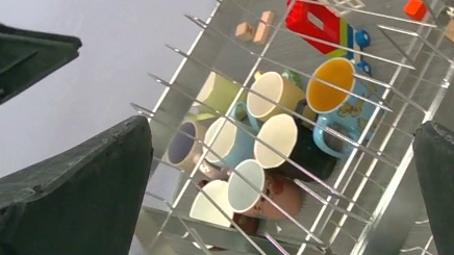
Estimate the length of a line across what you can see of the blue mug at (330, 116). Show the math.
Actual span ≈ 11.9 cm
Endpoints: (315, 144), (356, 69)
Span in the image = √((356 - 315)² + (144 - 69)²) = 85 px
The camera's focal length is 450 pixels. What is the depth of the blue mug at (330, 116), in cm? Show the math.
Distance from the camera = focal length × actual span / span in the image = 450 × 11.9 / 85 = 63.0 cm
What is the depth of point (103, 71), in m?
0.965
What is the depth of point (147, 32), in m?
1.053
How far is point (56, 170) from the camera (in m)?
0.097
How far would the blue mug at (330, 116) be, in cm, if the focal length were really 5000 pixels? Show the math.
Distance from the camera = focal length × actual span / span in the image = 5000 × 11.9 / 85 = 700.0 cm
